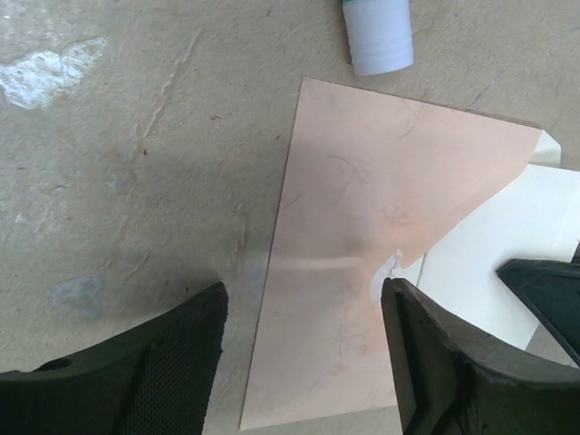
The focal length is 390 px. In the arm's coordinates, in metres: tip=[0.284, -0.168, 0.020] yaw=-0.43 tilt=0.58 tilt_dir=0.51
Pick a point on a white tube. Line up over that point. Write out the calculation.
White tube: pixel (378, 36)
Going straight down, the gripper lands at: (299, 268)
Offset right in the picture: about 0.020 m
Offset up in the picture: about 0.086 m
Picture right, in the arm's axes = (cos(yaw), sin(yaw)) = (cos(-0.43), sin(-0.43)) = (0.909, -0.417)
Picture up, in the arm's axes = (-sin(yaw), cos(yaw)) = (0.417, 0.909)
Move = offset right * picture right + offset up * picture up = 0.020 * (0.909, -0.417) + 0.086 * (0.417, 0.909) = (0.054, 0.070) m
New position = tip + move = (0.284, -0.168) + (0.054, 0.070) = (0.338, -0.098) m
Length of the move = sqrt(0.054^2 + 0.070^2) = 0.088 m
Lined up before the move (within 0.02 m)? 0.088 >= 0.02, so no
